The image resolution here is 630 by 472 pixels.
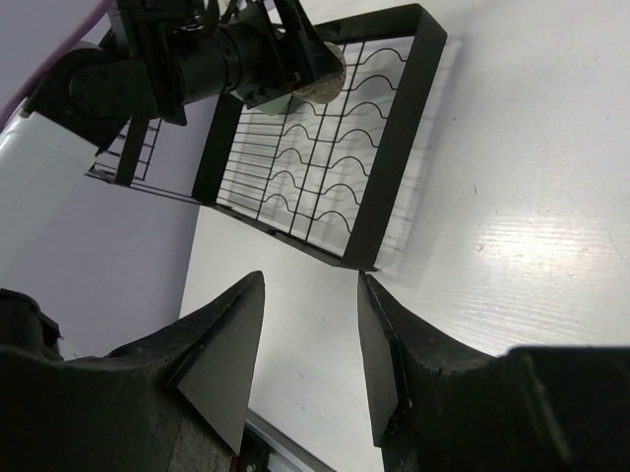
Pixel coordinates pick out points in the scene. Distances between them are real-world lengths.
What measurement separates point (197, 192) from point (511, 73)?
522 millimetres

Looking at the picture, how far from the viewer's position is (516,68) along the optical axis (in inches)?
14.76

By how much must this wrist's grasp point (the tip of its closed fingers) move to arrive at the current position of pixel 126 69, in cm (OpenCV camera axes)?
(-13.7, -13.8, 12.7)

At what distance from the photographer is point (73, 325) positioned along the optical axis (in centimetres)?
70.4

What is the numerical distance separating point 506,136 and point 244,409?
1.168 feet

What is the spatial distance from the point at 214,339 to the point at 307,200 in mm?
457

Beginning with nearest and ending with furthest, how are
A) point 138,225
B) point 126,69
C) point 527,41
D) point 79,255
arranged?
point 126,69 < point 527,41 < point 79,255 < point 138,225

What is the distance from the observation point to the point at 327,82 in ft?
1.487

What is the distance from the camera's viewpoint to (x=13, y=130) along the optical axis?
26.6cm

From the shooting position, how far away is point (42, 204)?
0.292 metres

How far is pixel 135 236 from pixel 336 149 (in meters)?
0.484

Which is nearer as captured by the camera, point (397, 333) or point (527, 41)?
point (397, 333)

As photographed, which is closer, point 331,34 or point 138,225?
point 331,34

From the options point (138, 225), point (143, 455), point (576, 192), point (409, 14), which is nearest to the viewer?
point (143, 455)

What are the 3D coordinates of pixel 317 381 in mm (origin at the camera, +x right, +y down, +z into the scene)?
(-7, 188, 491)

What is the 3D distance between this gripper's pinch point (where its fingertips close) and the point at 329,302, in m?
0.358

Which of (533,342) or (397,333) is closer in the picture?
(397,333)

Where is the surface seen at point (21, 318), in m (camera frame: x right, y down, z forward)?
(-0.270, 0.075, 0.341)

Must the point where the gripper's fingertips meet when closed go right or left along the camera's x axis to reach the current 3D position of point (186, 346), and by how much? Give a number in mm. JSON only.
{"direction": "left", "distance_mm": 23}

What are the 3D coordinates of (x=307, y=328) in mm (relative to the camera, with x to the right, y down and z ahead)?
(-21, 128, 521)

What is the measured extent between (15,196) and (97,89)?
0.100 meters

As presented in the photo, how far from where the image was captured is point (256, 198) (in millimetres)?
633

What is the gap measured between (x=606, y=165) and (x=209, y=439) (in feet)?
1.159

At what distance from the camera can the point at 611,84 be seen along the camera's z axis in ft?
1.032

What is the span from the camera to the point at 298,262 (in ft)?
1.825

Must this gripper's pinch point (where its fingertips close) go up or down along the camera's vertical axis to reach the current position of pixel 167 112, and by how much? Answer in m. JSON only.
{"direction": "up", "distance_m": 0.119}

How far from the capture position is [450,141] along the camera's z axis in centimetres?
41.4
